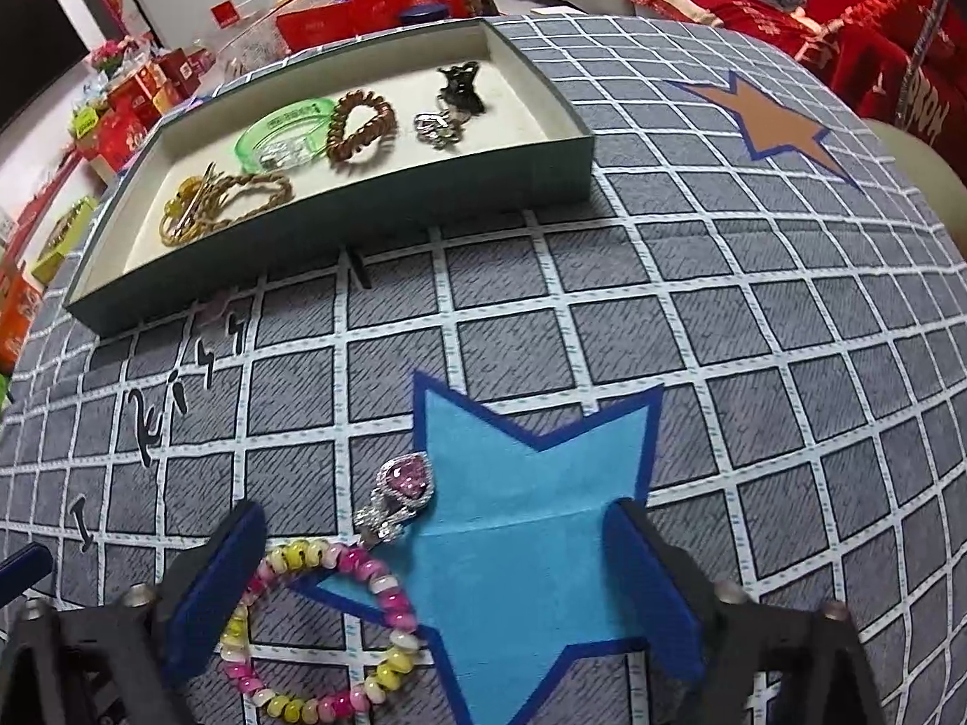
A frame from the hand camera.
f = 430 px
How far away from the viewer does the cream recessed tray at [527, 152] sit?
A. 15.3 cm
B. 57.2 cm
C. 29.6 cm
A. 15.3 cm
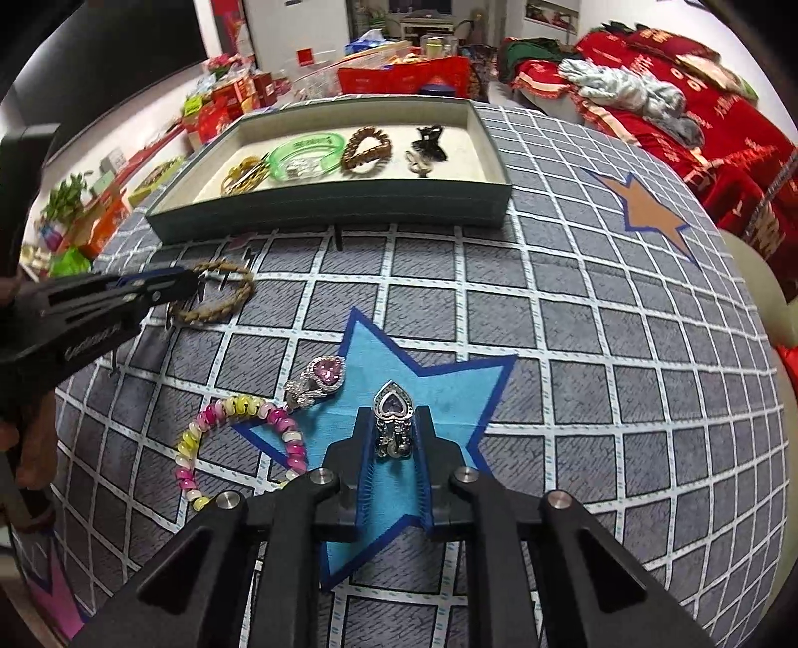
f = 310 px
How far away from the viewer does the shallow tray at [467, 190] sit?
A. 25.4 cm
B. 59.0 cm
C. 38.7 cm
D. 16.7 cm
D. 16.7 cm
